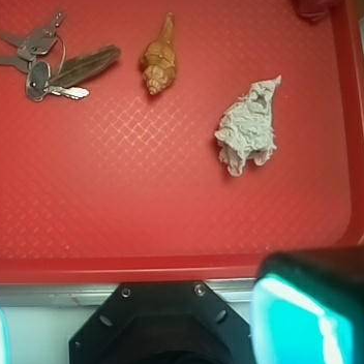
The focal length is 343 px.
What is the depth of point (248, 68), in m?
0.307
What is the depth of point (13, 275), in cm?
27.3
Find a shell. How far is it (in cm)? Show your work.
Pixel: (159, 56)
Endpoints: (142, 55), (174, 53)
Apparent span = √((174 − 142)² + (55 − 53)²) = 32 px
Physical span ≈ 2.7 cm
Distance = focal length × physical span / apparent span = 343 × 2.7 / 32 = 28.9 cm
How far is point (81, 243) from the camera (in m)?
0.289
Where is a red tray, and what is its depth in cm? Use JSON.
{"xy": [129, 230], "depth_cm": 29.1}
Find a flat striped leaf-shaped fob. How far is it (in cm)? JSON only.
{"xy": [83, 64], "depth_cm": 29.6}
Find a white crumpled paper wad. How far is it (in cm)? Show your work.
Pixel: (248, 126)
Endpoints: (219, 123), (271, 127)
Apparent span = √((271 − 219)² + (127 − 123)²) = 52 px
Physical span ≈ 4.2 cm
Distance = focal length × physical span / apparent span = 343 × 4.2 / 52 = 27.7 cm
